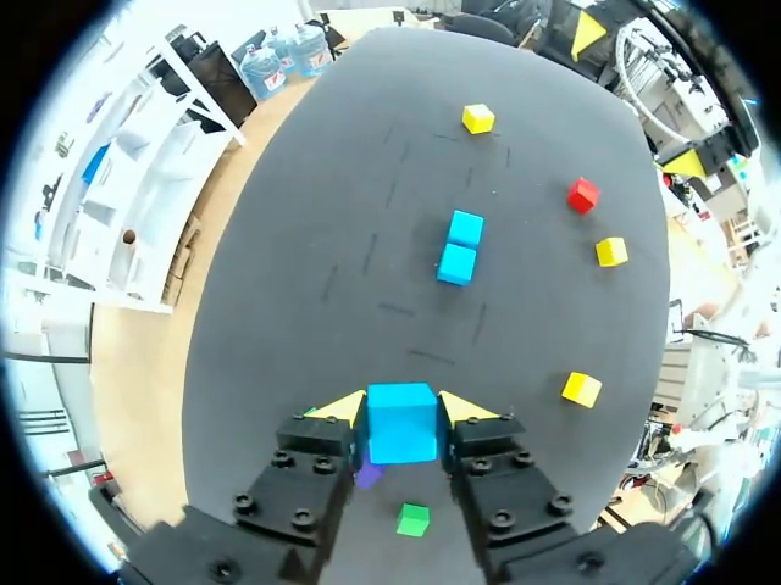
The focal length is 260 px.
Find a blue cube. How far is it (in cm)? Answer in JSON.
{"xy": [457, 265], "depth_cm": 23.6}
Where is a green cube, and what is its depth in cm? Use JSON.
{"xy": [413, 518], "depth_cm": 20.3}
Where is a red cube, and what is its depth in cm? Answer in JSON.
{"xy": [583, 194], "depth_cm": 23.9}
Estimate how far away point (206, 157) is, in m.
1.000
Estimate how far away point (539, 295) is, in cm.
25.7
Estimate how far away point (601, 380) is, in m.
0.238
